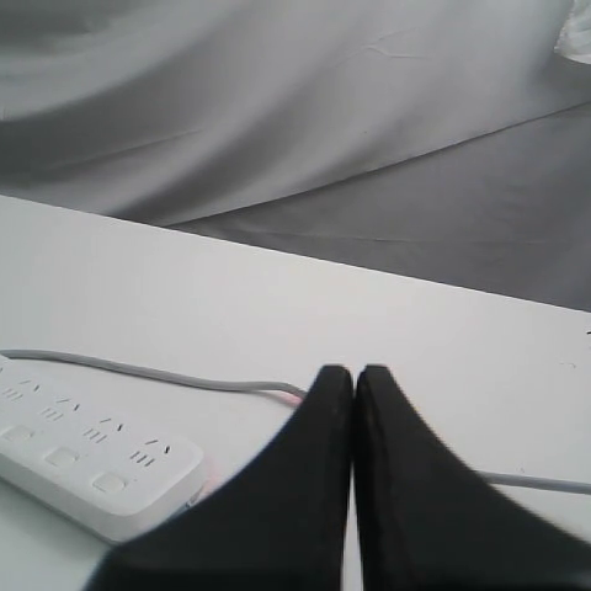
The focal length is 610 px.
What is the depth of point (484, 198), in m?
1.189
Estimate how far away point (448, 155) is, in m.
1.171
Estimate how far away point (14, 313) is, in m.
0.599
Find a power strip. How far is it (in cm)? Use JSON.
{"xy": [105, 468], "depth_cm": 36.9}
